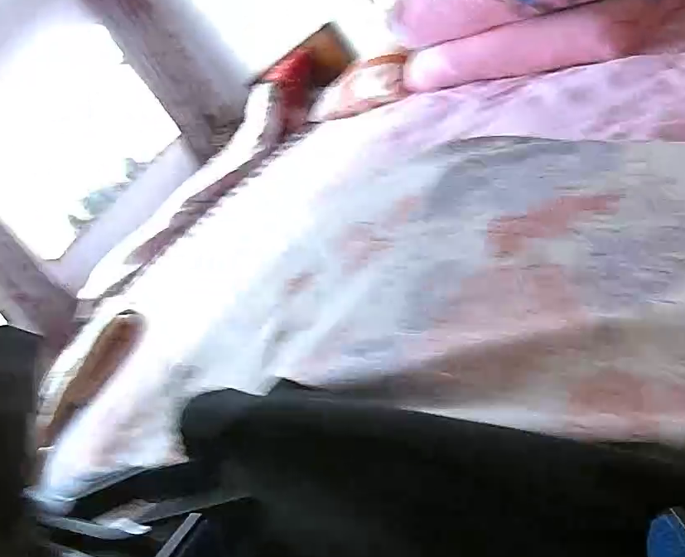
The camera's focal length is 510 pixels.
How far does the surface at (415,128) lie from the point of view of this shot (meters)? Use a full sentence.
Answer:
Along the camera's viewing axis, the surface at (415,128) is 1.136 meters out.
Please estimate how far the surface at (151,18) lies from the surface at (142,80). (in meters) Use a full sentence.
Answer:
A string stretched from the surface at (151,18) to the surface at (142,80) would measure 0.573 meters.
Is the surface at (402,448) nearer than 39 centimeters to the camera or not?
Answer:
yes
